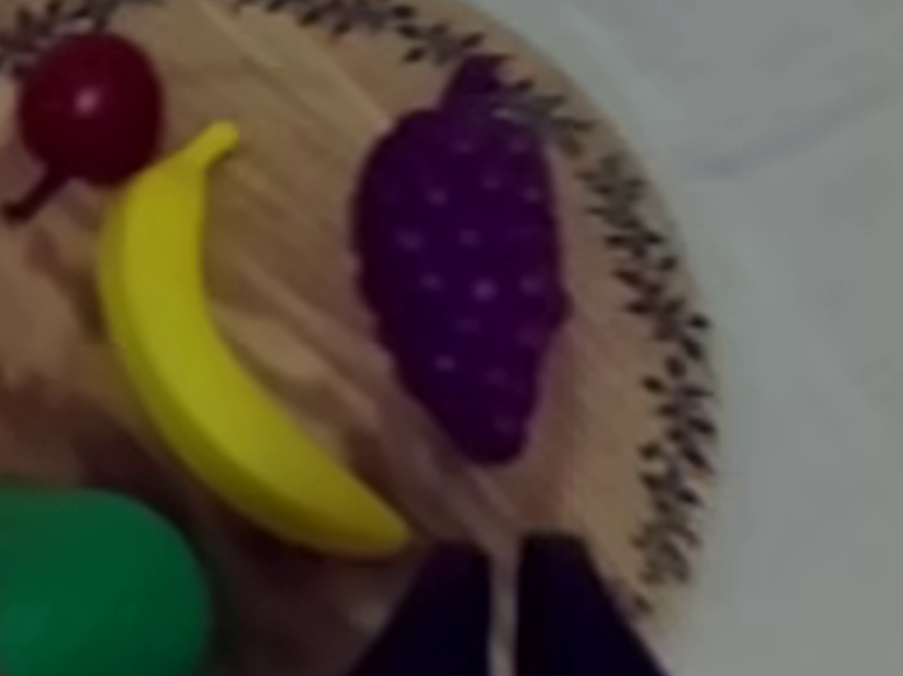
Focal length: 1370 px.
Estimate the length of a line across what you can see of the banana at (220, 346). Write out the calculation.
Physical size ~ 12.3 cm
Edge pixels: (145, 169), (306, 546)
Size in the image = sqrt((306 - 145)**2 + (546 - 169)**2) = 410 px
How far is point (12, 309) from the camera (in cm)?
39.8
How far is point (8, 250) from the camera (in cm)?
40.3
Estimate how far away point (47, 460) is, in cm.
38.6
